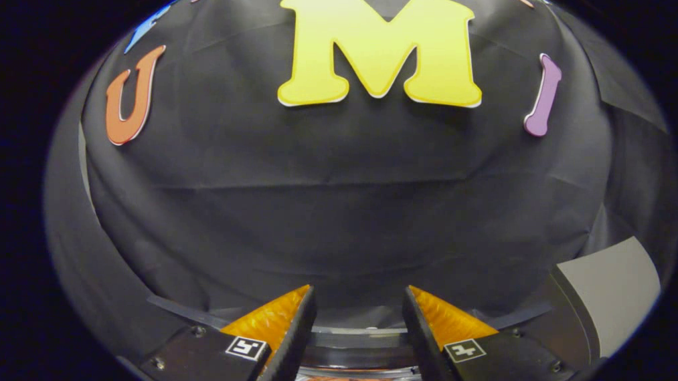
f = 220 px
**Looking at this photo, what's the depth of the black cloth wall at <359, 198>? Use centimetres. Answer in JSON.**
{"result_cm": 43.4}

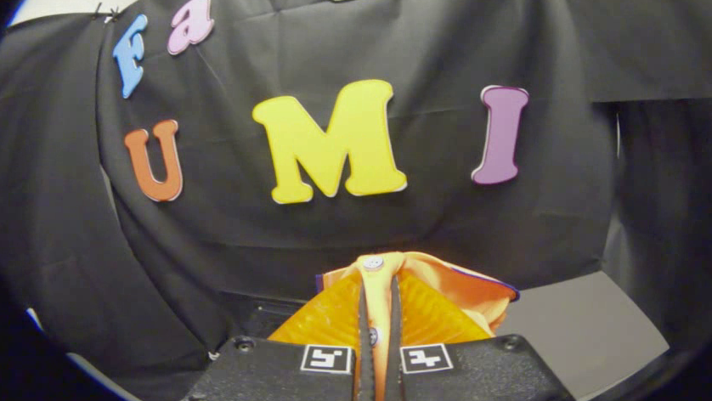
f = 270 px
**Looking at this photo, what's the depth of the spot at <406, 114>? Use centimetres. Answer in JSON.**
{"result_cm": 60.9}

